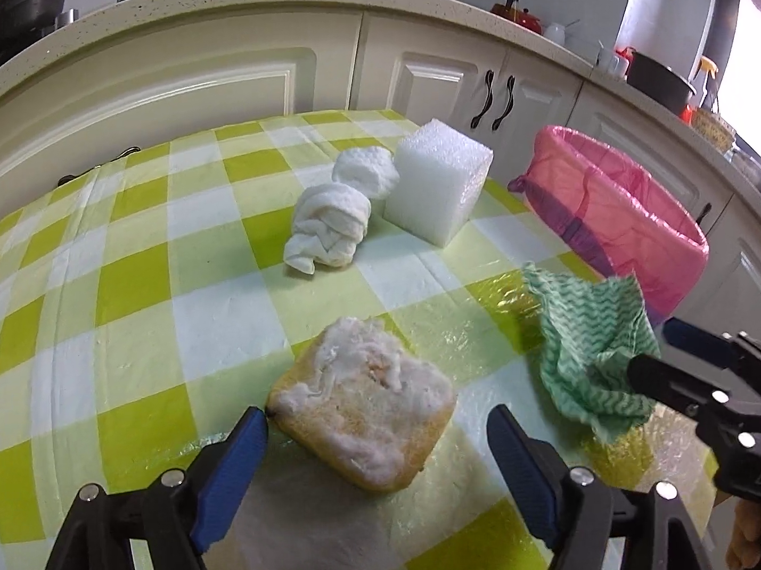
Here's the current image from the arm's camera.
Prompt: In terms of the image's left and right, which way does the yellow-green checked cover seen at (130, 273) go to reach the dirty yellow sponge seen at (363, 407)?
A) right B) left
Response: A) right

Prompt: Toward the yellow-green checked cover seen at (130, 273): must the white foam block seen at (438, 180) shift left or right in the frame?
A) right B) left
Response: B) left

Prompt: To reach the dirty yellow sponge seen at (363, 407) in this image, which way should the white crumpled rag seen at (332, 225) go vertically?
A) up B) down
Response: B) down

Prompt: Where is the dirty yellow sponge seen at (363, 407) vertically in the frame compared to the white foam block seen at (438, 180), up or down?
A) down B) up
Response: A) down

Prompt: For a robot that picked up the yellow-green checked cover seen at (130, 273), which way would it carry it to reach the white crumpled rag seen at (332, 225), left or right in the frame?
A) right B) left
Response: A) right

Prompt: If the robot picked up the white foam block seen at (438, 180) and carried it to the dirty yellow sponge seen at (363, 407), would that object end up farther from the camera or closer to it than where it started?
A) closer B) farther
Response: A) closer

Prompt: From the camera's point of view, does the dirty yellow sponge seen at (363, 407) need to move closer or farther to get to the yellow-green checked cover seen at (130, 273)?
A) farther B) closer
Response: A) farther

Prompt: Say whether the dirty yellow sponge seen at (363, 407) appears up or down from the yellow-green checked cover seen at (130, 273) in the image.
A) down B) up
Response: A) down

